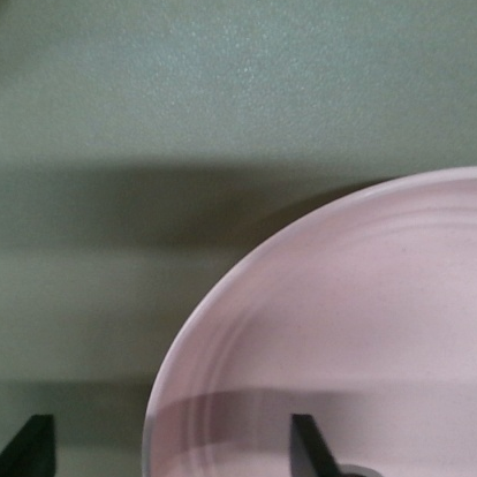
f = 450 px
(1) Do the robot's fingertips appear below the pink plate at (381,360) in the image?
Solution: Yes
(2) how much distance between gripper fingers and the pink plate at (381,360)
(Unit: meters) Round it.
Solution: Around 0.08 meters
